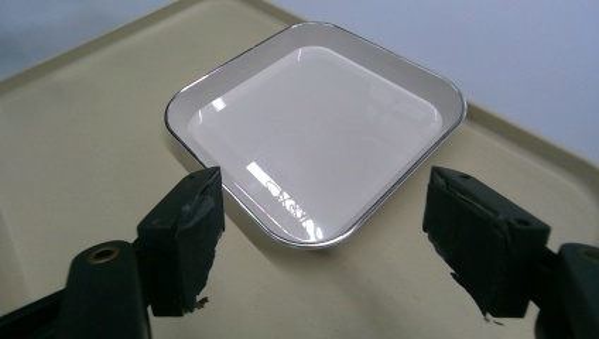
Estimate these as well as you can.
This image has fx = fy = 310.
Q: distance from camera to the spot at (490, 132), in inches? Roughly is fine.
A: Around 7 in
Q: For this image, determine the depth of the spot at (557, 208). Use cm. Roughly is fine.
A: Around 16 cm
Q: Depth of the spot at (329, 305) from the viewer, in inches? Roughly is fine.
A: Around 6 in
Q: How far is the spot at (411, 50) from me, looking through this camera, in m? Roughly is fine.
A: Around 0.25 m
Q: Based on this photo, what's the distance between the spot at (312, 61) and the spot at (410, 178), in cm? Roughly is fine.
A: Around 13 cm
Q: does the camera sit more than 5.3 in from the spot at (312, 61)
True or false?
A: True
